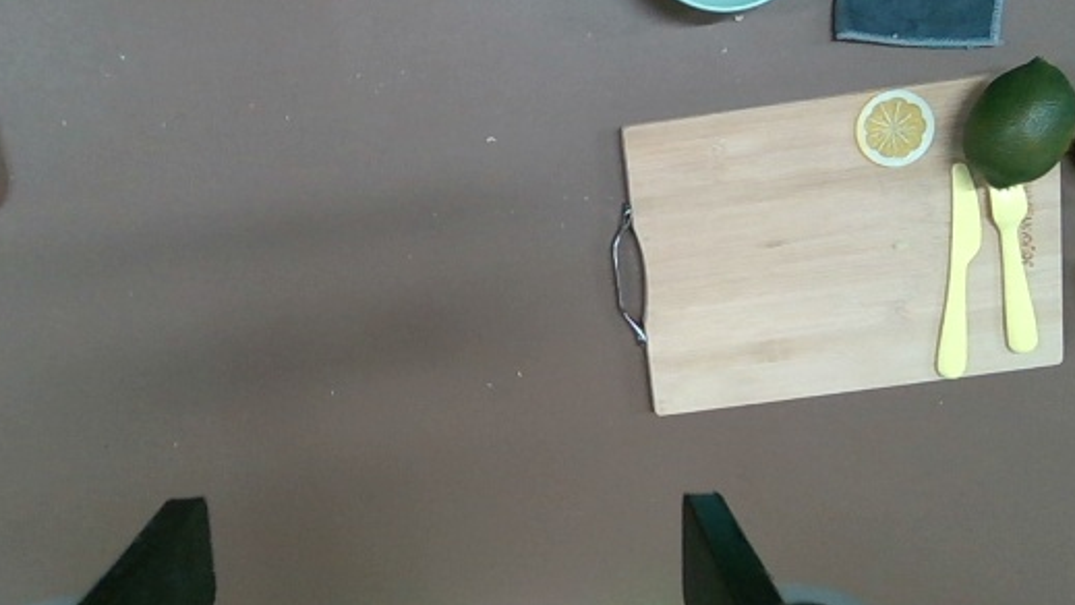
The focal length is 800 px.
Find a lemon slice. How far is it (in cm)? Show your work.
Position in the image: (895, 125)
Edges: (867, 156), (924, 99)
Span in pixels = sqrt((924 - 867)**2 + (156 - 99)**2) = 81 px
True span ~ 5.9 cm
Distance = focal length * true span / span in pixels = 800 * 5.9 / 81 = 58.3 cm
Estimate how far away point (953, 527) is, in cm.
67.7
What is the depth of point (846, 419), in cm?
66.0
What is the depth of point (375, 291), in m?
0.649
